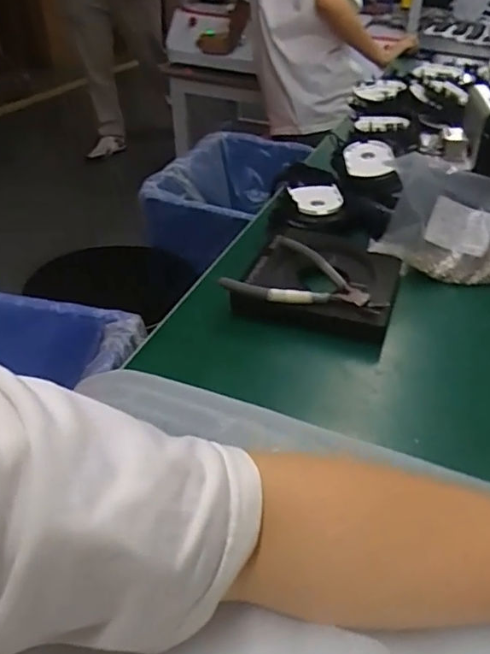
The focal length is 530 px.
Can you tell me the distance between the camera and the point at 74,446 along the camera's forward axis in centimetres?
22.2

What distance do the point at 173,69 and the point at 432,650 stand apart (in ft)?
6.87

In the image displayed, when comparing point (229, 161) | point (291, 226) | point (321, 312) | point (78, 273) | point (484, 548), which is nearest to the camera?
point (484, 548)

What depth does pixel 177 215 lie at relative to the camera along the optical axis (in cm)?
109.2

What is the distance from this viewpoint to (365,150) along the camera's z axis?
67.8 cm

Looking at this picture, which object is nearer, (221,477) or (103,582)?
(103,582)

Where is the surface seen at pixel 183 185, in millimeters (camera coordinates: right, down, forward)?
(-129, -314, 1189)

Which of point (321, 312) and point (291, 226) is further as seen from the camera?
point (291, 226)

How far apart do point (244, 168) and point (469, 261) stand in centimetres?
91.5

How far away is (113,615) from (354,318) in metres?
0.32

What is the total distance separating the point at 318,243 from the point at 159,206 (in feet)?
1.90

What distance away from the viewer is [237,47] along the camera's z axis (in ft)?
6.13

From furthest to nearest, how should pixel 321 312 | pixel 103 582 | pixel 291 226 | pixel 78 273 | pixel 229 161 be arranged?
pixel 229 161 > pixel 78 273 > pixel 291 226 > pixel 321 312 > pixel 103 582

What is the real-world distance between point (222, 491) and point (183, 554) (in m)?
0.04

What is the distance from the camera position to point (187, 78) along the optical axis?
2.03 m

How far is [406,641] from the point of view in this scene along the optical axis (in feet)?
0.89

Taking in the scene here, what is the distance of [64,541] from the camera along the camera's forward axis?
0.664 ft

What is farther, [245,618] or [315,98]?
[315,98]

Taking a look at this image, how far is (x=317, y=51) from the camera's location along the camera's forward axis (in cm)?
139.8

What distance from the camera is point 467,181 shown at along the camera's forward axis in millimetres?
549

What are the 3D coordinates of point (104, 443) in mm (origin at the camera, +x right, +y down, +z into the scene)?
(-58, 49, 234)

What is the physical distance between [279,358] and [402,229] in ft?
0.69

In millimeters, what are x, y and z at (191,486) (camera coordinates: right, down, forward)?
(-23, 72, 249)
